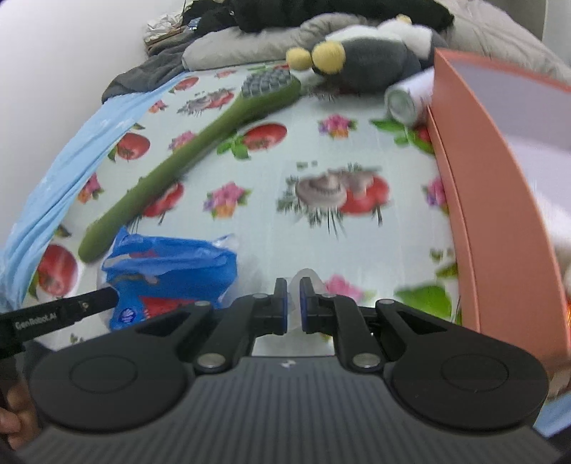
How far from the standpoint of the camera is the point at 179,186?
0.339 metres

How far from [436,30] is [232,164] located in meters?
0.546

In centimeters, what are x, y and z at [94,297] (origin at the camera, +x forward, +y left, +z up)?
(16.3, 15.7, -6.2)

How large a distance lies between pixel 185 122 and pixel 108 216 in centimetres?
24.4

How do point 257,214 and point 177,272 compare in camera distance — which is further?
point 257,214

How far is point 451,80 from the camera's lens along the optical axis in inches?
8.29

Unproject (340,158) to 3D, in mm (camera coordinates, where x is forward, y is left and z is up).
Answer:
(320, -63, 76)

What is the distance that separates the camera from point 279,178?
0.315m

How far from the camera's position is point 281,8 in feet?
1.769

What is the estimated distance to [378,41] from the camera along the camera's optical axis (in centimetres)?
31.9

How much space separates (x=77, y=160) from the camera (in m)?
0.483

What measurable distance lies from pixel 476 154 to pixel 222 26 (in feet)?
2.913

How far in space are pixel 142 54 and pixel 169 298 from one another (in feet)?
6.440

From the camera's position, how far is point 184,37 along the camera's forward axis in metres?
0.833

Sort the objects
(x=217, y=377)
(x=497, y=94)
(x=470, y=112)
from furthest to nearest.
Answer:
1. (x=497, y=94)
2. (x=470, y=112)
3. (x=217, y=377)

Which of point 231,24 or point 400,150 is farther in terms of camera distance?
point 231,24

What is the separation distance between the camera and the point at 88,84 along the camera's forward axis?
40.57 inches

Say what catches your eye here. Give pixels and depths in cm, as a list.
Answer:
- orange box [500,200]: 13.3 cm
- green brush [186,161]: 35.1 cm
